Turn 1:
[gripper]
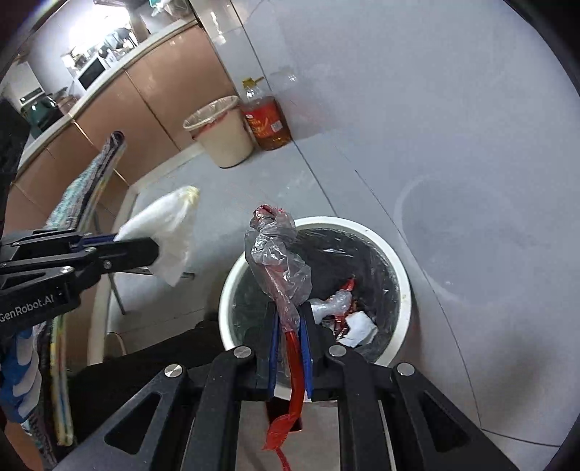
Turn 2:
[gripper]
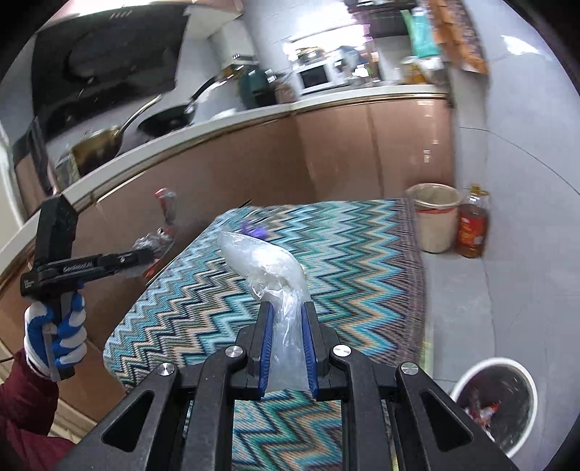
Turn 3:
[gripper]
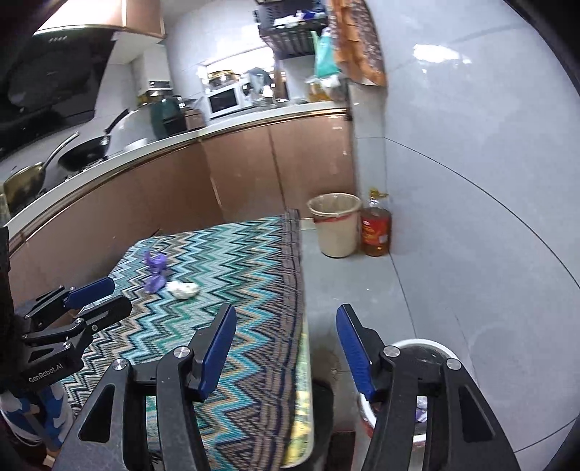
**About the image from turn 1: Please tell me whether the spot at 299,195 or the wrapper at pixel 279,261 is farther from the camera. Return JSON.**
{"result": "spot at 299,195"}

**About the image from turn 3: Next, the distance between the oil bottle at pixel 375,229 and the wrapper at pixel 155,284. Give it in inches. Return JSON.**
{"result_in": 38.8}

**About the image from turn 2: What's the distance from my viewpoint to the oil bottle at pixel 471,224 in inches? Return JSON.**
{"result_in": 29.7}

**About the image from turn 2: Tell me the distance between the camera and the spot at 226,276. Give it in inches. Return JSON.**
{"result_in": 17.4}

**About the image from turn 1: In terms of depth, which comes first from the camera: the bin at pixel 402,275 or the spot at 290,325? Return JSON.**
{"result": "spot at 290,325"}

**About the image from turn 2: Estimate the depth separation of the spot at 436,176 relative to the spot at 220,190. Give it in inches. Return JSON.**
{"result_in": 6.8}

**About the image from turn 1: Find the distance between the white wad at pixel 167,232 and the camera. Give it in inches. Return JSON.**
{"result_in": 5.3}

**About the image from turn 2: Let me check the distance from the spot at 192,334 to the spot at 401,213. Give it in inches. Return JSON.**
{"result_in": 18.8}

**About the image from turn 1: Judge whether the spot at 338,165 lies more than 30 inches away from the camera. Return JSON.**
{"result": false}

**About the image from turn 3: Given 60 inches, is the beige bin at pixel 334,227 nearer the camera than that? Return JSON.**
{"result": true}

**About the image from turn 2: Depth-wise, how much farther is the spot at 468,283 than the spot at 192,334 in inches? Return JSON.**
{"result_in": 16.0}

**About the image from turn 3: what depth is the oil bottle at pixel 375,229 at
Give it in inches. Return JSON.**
{"result_in": 41.6}

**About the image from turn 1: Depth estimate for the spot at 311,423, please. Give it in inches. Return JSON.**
{"result_in": 15.5}

